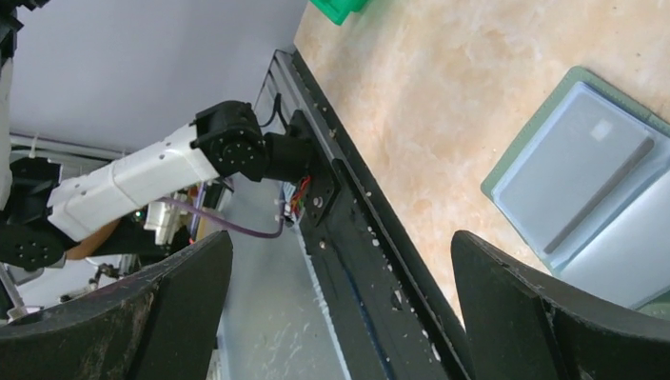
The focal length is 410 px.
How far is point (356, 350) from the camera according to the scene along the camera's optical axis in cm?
41.5

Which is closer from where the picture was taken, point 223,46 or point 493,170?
point 493,170

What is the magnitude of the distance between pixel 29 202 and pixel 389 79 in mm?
440

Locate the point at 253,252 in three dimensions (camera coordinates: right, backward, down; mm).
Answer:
(-140, -720, 108)

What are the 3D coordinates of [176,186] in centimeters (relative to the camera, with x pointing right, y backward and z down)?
(-19.0, -50.2, -0.5)

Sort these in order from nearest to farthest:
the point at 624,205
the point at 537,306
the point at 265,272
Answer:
the point at 537,306 → the point at 624,205 → the point at 265,272

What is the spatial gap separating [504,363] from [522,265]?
0.082ft

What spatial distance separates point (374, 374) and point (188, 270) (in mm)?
322

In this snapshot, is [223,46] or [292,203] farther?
[223,46]

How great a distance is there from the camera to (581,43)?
0.251 meters

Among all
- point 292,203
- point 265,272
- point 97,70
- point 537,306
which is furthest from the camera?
point 97,70

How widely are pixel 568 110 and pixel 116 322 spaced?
25.5cm

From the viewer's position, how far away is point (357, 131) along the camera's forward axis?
1.582 feet

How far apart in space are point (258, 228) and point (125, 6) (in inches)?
16.41

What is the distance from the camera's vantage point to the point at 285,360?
0.551m

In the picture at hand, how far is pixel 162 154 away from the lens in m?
0.482

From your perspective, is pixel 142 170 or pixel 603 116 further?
pixel 142 170

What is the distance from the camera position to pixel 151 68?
2.400 feet

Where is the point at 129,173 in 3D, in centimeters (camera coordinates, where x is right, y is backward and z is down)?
(-23.6, -48.2, -1.9)

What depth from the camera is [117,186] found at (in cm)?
48.5

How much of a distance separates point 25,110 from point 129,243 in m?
0.921

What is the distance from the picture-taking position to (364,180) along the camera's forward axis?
0.460m

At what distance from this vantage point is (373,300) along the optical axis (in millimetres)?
407
